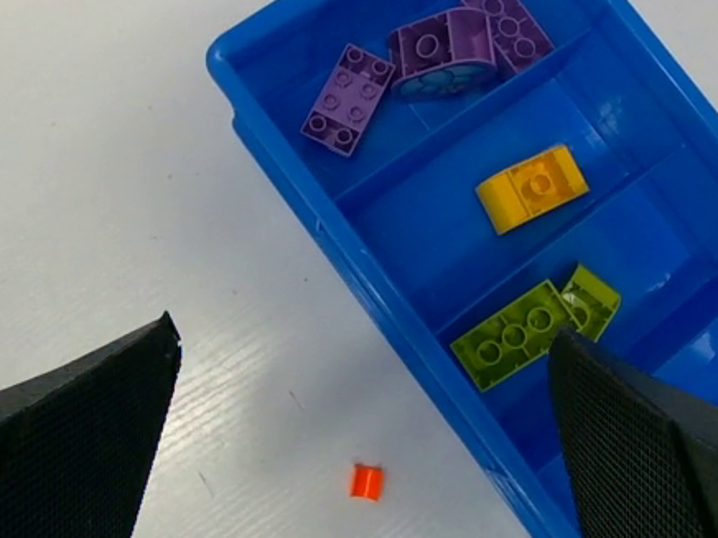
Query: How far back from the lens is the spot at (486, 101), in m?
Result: 0.346 meters
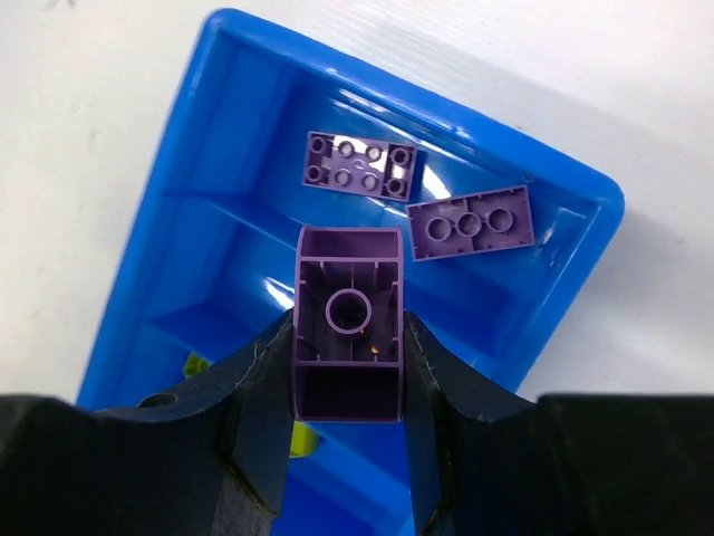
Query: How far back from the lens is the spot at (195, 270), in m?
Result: 0.275 meters
